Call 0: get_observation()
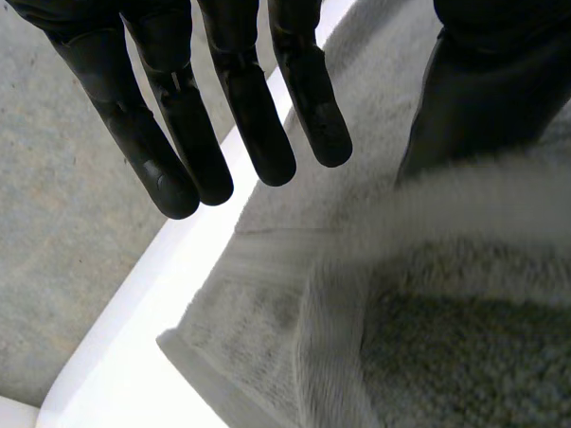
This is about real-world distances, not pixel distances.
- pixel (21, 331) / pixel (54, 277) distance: 85 millimeters
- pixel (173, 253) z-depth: 457 millimeters
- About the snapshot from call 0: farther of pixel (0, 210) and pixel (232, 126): pixel (232, 126)
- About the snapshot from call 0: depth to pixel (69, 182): 516 millimeters
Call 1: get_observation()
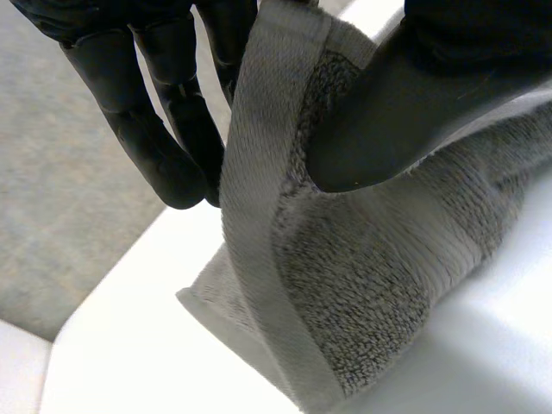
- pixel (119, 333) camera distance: 425 millimeters
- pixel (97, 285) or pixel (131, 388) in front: pixel (131, 388)
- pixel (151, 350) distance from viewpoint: 345 millimeters
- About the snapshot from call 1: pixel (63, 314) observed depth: 591 millimeters
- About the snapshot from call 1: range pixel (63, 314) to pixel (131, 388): 355 millimeters
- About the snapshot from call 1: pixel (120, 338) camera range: 412 millimeters
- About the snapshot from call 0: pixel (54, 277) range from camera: 520 millimeters
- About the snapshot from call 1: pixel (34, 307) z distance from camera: 570 millimeters
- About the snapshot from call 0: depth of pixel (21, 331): 510 millimeters
